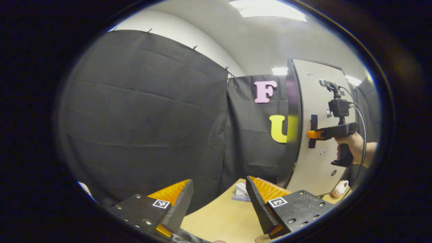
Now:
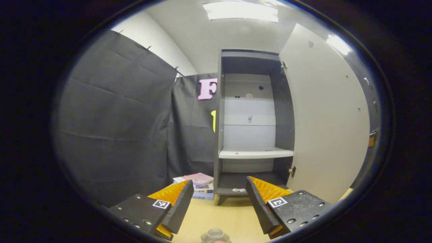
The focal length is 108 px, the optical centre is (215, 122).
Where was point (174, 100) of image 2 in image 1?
[230, 102]
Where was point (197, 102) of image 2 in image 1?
[254, 105]
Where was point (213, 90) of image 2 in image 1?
[270, 93]
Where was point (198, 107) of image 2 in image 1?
[256, 111]
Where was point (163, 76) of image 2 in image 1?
[217, 77]
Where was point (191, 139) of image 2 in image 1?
[249, 144]
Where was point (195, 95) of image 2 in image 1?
[252, 98]
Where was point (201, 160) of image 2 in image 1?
[258, 164]
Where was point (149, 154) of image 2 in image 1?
[206, 157]
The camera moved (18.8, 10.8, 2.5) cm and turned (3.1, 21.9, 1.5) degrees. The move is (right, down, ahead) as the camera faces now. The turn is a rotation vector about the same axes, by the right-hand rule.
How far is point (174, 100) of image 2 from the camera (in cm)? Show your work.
In image 1: (230, 102)
Lens distortion: too large to triangulate
Depth by eye ≈ 120.1 cm
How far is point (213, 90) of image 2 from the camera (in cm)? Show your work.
In image 1: (270, 93)
Lens distortion: too large to triangulate
Depth by eye ≈ 123.0 cm
